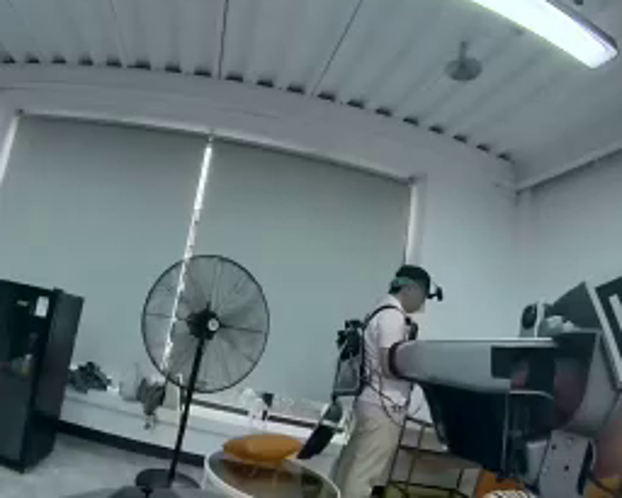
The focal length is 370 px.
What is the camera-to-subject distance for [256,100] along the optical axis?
2.916 meters

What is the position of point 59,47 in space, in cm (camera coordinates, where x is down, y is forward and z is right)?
(-170.3, 227.0, -179.0)

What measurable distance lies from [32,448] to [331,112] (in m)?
3.245

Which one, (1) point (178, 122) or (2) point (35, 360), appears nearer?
(2) point (35, 360)

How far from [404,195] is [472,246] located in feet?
2.317

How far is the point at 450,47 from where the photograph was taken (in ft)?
7.561

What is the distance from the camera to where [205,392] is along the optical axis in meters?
2.004

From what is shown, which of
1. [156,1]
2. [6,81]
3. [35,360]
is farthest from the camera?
[6,81]

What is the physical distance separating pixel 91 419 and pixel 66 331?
861mm

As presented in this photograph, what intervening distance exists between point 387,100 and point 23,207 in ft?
10.211

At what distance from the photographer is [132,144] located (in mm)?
2788

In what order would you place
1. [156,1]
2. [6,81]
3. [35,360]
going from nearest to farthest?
[35,360] < [156,1] < [6,81]

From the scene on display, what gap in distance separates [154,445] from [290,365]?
1226mm

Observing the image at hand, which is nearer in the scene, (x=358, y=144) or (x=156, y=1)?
(x=156, y=1)

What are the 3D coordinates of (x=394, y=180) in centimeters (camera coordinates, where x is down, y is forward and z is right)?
(-58.4, 341.2, 73.5)

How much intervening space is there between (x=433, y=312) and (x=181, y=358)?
2.047 metres

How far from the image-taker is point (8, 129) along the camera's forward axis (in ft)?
7.927

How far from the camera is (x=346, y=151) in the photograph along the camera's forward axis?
3118 millimetres

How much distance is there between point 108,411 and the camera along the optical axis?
2.178 m

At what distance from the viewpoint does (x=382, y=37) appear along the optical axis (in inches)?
91.36

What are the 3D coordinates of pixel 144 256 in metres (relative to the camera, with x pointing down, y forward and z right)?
(0.038, 2.663, -1.267)

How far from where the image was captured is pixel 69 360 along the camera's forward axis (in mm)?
1841
